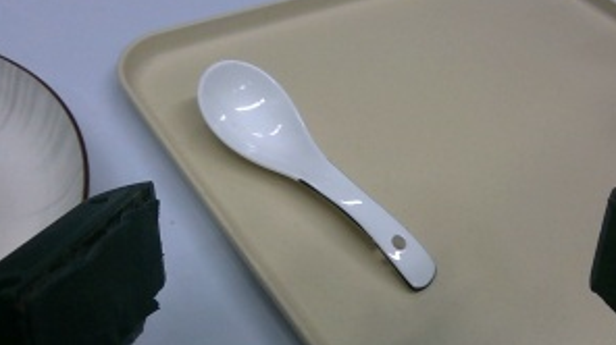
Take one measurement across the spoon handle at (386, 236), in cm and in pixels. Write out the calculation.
Physical span ≈ 7.0 cm
Endpoints: (317, 168), (432, 280)
Span in pixels = √((432 − 317)² + (280 − 168)²) = 161 px
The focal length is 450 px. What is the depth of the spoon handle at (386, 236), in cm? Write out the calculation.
Depth = focal length × physical span / span in pixels = 450 × 7.0 / 161 = 19.6 cm
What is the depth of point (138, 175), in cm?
19.4
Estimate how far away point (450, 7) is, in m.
0.335
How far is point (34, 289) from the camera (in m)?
0.058
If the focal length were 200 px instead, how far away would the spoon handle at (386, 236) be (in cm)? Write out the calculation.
Depth = focal length × physical span / span in pixels = 200 × 7.0 / 161 = 8.7 cm
